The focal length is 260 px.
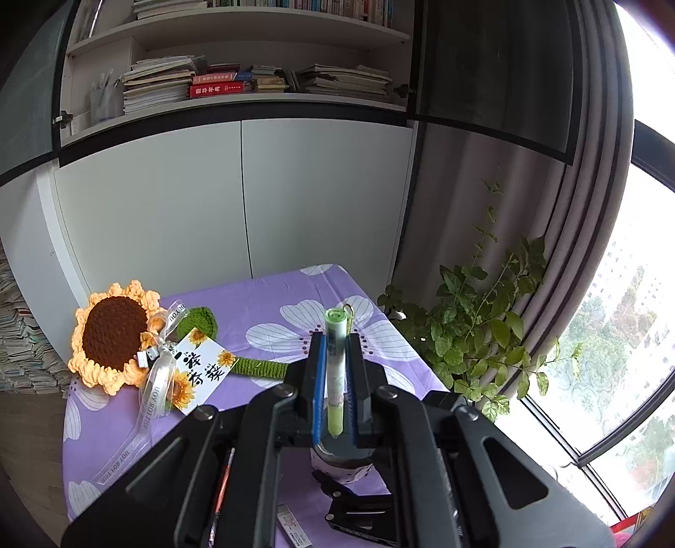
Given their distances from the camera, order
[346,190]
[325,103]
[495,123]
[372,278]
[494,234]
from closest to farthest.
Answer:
[495,123] → [325,103] → [494,234] → [346,190] → [372,278]

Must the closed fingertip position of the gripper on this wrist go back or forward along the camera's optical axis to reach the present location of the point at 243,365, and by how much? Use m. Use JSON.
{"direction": "forward", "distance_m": 0.189}

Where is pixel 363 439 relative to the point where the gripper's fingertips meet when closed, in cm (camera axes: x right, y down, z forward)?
(0.7, 1.4, -6.5)

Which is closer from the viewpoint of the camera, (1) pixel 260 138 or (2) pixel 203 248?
(1) pixel 260 138

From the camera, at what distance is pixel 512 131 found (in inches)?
18.00

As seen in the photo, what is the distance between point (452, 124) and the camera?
592 millimetres

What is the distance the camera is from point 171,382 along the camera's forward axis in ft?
0.837

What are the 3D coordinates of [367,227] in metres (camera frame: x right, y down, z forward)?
(0.095, -0.162, 0.864)

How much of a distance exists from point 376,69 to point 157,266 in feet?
3.014

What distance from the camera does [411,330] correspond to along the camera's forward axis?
70.2 centimetres

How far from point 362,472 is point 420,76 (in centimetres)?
95.4

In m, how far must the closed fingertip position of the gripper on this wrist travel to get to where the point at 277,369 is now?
0.229

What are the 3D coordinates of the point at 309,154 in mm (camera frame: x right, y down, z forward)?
(-78, -321, 632)

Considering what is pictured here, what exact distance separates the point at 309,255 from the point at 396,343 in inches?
19.11

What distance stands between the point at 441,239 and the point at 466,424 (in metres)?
0.861

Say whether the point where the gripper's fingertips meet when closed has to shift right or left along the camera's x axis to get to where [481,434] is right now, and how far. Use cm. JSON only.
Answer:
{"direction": "right", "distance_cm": 3.9}

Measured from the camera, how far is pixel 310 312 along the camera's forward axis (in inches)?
17.86

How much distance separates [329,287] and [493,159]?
0.573 m

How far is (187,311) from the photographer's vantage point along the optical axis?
35.3cm

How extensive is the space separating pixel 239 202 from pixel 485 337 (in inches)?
30.40

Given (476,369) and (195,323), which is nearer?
(195,323)

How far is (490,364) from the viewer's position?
596 mm

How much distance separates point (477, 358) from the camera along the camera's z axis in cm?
62.6

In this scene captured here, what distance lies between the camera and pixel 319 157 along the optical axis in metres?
0.652

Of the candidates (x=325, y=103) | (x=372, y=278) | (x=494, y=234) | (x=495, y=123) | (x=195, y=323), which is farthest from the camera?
(x=372, y=278)

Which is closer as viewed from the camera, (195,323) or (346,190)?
(195,323)

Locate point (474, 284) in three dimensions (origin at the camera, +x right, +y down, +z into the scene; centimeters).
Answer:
(35.5, 2.3, 61.6)
